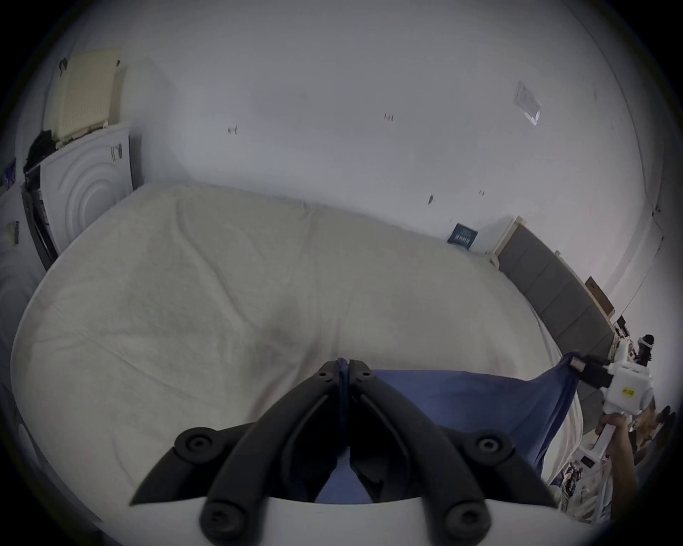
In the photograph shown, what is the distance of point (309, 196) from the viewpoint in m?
0.89

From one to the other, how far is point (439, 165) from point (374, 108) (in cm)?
39.3

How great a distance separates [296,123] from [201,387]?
91.6cm

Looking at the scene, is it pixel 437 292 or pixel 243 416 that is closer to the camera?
pixel 243 416

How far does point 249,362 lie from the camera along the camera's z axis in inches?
11.66

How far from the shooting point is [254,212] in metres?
0.65

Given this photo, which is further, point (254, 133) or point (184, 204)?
point (254, 133)

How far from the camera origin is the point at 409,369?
0.38m

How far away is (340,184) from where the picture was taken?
2.815 feet

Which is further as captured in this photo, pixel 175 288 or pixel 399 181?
pixel 399 181

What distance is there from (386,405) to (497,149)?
120.9 centimetres

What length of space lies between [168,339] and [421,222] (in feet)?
3.60

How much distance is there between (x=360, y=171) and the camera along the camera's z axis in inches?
32.36

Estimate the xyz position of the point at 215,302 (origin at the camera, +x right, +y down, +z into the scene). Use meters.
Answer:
(-0.255, 0.058, 0.354)

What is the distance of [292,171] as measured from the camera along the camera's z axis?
2.658ft

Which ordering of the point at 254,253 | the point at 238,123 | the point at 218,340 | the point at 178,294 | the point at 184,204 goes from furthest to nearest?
the point at 238,123
the point at 184,204
the point at 254,253
the point at 178,294
the point at 218,340

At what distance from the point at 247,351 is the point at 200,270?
0.23 m

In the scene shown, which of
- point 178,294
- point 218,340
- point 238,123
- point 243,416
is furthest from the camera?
point 238,123

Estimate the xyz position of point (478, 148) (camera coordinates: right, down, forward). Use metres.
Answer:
(0.666, -0.609, 0.714)

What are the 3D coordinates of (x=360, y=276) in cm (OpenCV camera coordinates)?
(5.0, 0.8, 55.4)

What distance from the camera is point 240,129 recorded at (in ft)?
2.18

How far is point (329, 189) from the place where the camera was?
34.39 inches

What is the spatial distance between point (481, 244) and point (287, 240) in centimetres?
114.2
